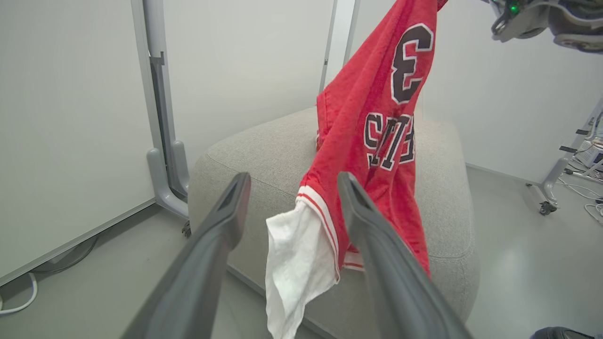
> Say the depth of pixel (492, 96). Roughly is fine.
115 cm
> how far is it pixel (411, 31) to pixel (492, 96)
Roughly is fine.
129 cm
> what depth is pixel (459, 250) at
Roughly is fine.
31 cm
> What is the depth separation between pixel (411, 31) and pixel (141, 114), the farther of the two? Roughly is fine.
37 cm
